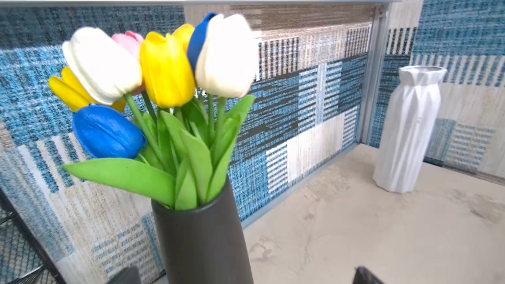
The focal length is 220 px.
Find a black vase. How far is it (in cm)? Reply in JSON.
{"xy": [200, 234], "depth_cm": 18.2}
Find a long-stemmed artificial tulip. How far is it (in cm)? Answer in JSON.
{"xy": [106, 69], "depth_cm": 13.0}
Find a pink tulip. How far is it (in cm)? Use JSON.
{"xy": [130, 40], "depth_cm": 14.9}
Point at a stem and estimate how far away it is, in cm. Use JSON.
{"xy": [152, 141], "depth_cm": 16.0}
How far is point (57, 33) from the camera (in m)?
0.224
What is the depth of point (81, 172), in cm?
10.9
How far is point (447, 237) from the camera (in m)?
0.384
